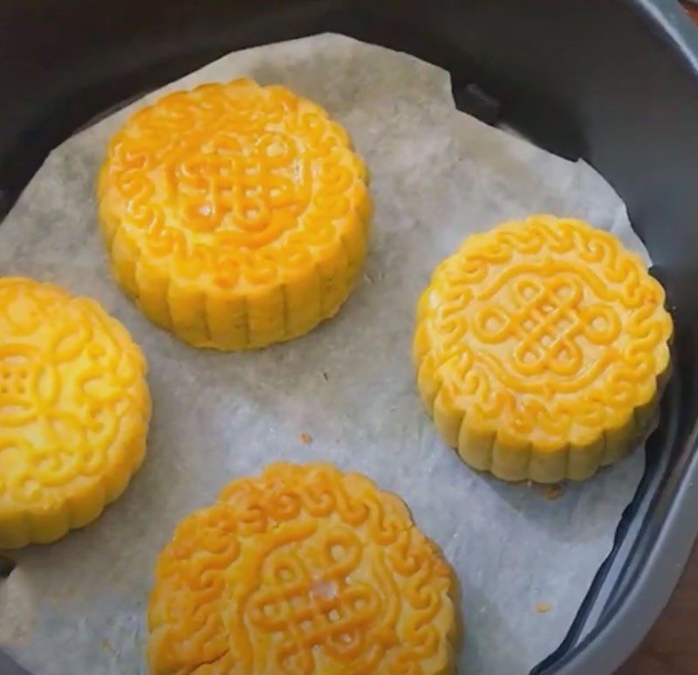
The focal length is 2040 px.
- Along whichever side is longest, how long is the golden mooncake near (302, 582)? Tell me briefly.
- Roughly 66 millimetres.
